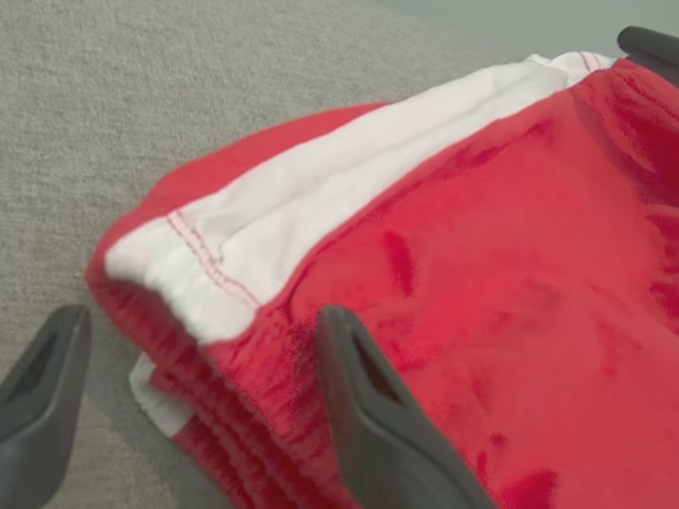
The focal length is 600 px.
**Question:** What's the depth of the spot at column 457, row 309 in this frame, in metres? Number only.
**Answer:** 0.158

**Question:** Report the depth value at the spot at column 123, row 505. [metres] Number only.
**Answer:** 0.100

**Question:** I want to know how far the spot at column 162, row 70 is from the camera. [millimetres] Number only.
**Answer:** 168

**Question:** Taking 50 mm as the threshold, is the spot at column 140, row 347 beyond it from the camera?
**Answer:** Yes.

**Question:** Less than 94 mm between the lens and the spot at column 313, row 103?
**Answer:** No.

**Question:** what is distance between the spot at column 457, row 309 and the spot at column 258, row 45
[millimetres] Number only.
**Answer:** 109

